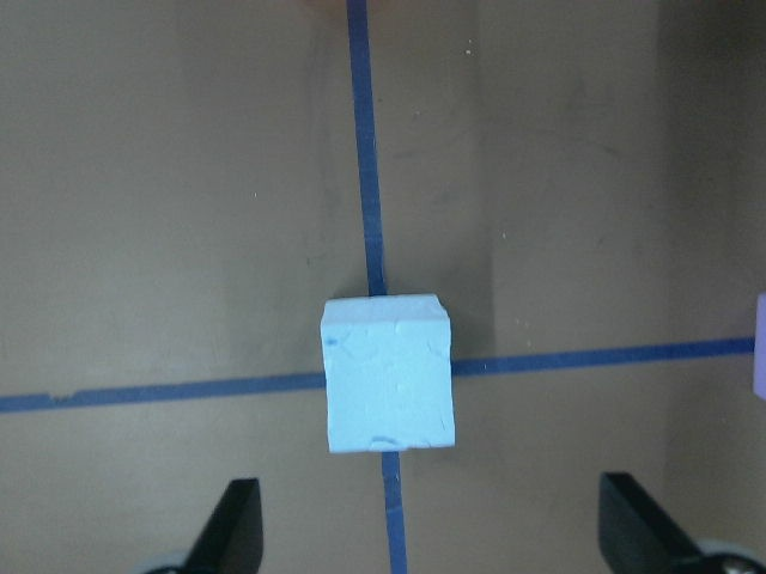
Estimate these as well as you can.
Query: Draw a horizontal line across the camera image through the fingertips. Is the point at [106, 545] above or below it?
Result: Below
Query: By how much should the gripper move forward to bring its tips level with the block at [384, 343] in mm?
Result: 94 mm
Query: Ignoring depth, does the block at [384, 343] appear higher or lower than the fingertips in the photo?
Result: Higher
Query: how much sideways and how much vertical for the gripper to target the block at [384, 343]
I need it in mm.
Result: Left: 12 mm, up: 22 mm
